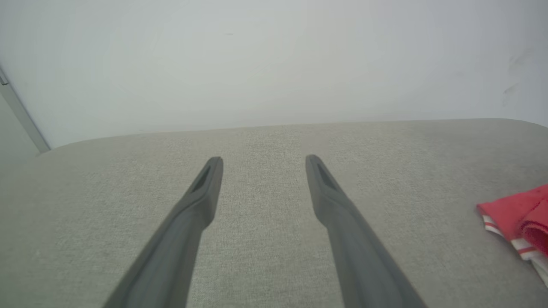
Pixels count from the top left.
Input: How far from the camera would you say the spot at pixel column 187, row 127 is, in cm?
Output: Measured from the camera, the spot at pixel column 187, row 127 is 58.2 cm away.
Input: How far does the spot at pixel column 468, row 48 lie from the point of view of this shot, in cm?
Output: From the viewpoint of this photo, the spot at pixel column 468, row 48 is 53.6 cm away.
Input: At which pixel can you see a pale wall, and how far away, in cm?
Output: column 257, row 64, 51.4 cm
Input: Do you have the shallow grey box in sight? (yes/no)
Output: No.
